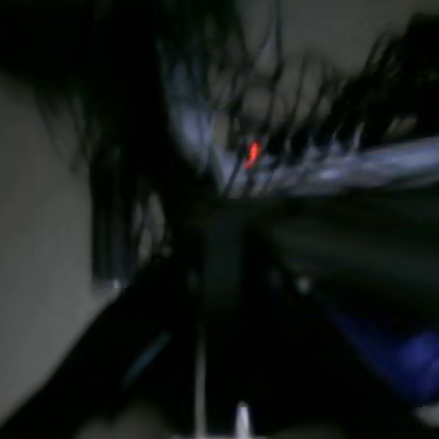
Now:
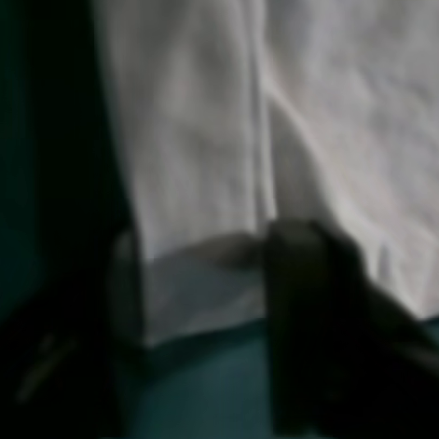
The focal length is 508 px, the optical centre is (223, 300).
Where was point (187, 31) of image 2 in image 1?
out of view
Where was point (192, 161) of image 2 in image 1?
out of view
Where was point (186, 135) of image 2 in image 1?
out of view
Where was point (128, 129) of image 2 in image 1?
out of view
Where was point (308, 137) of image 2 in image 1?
out of view
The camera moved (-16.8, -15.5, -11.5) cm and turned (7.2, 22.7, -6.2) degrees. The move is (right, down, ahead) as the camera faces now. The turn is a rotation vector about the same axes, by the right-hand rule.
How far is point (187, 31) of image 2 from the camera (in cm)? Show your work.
Same point in image 1: out of view, so can't triangulate
Depth by eye ~ 10.3 cm
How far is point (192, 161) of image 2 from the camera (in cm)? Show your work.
Same point in image 1: out of view, so can't triangulate
Depth by eye ~ 10.7 cm
